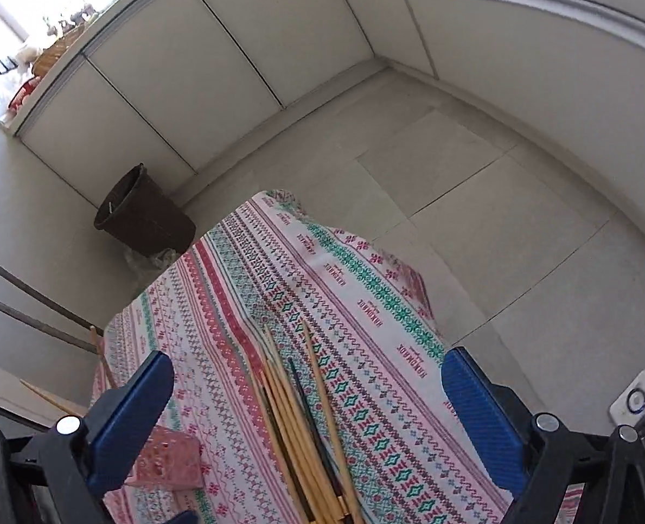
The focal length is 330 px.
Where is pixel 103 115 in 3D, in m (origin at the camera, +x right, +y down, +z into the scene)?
(-0.742, -0.504, 0.880)

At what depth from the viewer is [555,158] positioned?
1.989 feet

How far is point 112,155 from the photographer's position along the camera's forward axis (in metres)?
0.993

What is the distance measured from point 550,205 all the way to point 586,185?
0.113 m

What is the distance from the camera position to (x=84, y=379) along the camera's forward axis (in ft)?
2.185

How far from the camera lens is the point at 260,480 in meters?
0.289

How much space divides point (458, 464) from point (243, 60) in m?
1.170

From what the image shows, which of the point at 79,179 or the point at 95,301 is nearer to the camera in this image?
the point at 95,301

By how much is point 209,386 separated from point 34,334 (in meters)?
0.608

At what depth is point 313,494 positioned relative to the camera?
0.843 ft

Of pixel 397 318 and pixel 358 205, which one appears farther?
pixel 358 205

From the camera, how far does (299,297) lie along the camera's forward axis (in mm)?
401

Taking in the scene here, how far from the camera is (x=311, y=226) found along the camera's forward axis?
0.463 meters

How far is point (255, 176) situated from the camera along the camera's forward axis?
1131 mm

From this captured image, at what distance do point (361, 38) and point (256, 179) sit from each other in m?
0.655

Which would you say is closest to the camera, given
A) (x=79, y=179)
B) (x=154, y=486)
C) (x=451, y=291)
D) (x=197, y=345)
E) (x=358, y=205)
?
(x=154, y=486)

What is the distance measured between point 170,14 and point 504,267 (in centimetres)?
113.9

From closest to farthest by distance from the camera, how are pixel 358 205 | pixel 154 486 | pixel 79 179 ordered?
1. pixel 154 486
2. pixel 358 205
3. pixel 79 179

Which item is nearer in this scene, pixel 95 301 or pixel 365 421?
pixel 365 421

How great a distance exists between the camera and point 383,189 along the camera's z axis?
81.1cm

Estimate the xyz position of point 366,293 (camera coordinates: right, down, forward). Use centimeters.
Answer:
(4.8, 3.4, 36.0)

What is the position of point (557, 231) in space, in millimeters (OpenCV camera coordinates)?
(458, -58, 531)

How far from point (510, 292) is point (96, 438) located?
2.003 feet
